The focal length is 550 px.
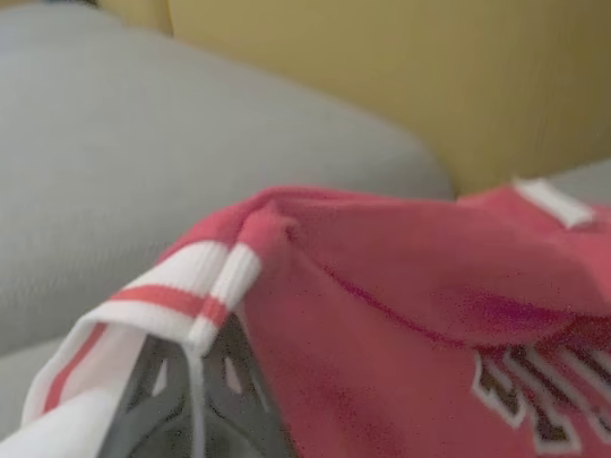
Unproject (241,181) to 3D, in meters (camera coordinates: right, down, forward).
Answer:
(-0.060, -0.045, 0.524)

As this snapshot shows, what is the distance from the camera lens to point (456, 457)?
13.8 cm

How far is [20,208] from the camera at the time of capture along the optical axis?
0.479 meters

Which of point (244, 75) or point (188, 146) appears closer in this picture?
point (188, 146)

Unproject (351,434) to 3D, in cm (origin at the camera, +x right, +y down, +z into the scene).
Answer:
(1.0, 4.6, 12.4)

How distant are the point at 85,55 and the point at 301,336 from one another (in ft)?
3.505

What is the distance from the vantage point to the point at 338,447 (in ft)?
0.401

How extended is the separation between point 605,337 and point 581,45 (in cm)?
42.9

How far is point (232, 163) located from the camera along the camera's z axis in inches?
21.43

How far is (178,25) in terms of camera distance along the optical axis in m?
1.347

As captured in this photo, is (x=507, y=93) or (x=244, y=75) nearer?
(x=507, y=93)

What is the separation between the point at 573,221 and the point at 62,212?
401 mm

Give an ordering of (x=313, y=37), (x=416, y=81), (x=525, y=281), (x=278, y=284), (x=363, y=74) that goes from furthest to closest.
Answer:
(x=313, y=37)
(x=363, y=74)
(x=416, y=81)
(x=525, y=281)
(x=278, y=284)

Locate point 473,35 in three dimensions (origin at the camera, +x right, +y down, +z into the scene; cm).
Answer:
(15.9, -18.7, 59.3)

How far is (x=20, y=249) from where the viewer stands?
438mm

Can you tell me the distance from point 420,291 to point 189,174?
415mm

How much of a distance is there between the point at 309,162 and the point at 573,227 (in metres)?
0.347

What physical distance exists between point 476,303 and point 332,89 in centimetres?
70.1

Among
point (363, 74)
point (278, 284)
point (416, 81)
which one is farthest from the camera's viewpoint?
point (363, 74)

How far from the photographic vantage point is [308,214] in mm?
126

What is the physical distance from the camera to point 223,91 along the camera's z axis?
75.1 centimetres

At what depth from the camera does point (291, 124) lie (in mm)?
631

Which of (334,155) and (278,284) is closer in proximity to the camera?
(278,284)
